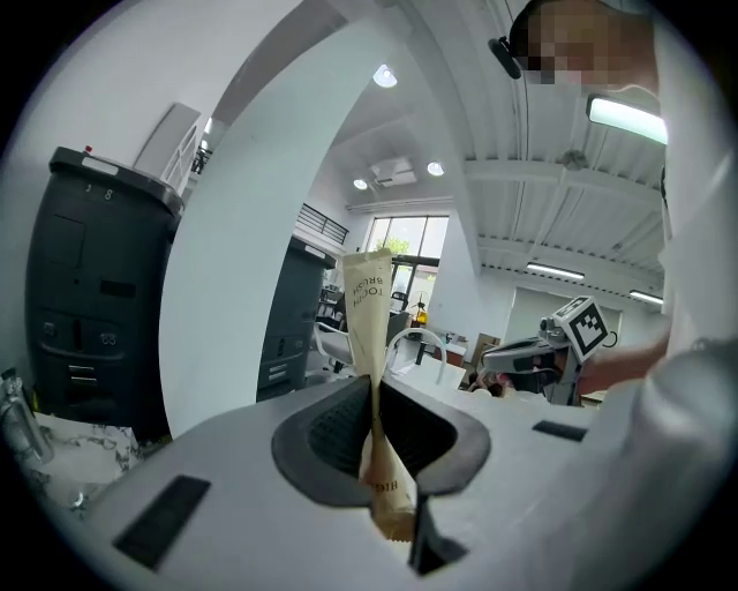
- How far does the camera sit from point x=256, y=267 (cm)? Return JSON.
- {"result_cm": 30.5}
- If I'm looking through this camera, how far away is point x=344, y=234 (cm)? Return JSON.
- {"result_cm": 753.9}
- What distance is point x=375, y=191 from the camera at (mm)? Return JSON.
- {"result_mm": 6249}
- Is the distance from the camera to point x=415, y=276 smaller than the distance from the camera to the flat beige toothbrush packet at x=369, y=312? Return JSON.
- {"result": false}
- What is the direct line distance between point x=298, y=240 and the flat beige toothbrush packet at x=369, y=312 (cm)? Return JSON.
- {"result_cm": 61.0}
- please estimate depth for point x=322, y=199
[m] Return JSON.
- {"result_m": 6.040}
